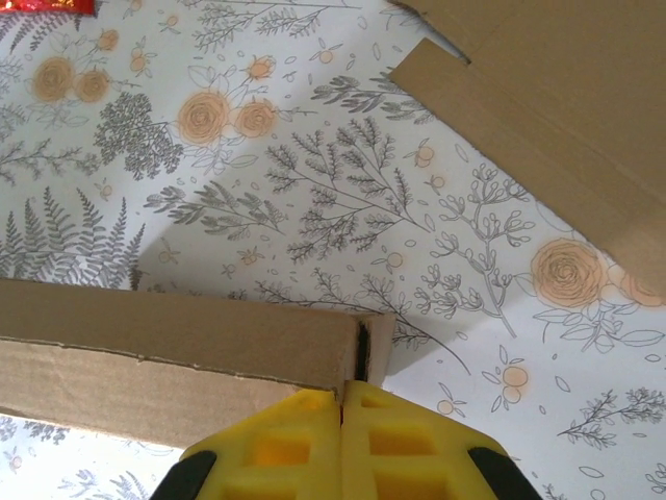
A string stretched from the surface at <291, 189> to the surface at <328, 152> would measure 0.034m.
From the viewpoint of this photo, the surface at <328, 152> is 0.269m away.
The image puts the surface at <164, 189> at a depth of 0.292m.
